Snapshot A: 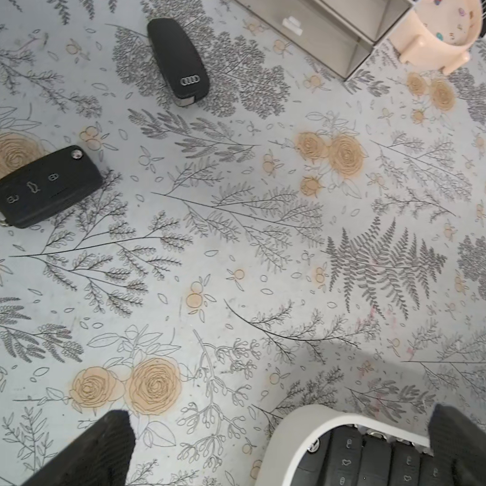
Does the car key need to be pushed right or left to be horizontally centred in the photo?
Left.
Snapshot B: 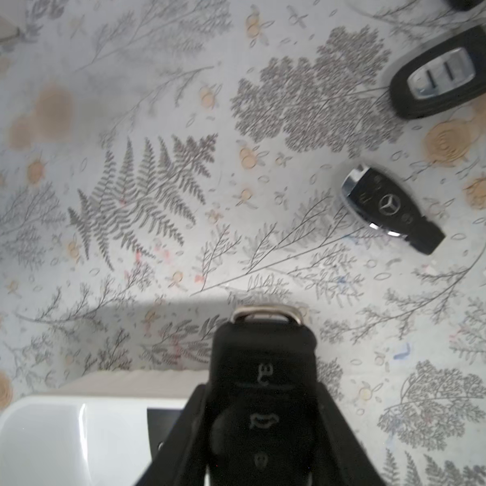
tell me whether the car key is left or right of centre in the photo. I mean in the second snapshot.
Right.
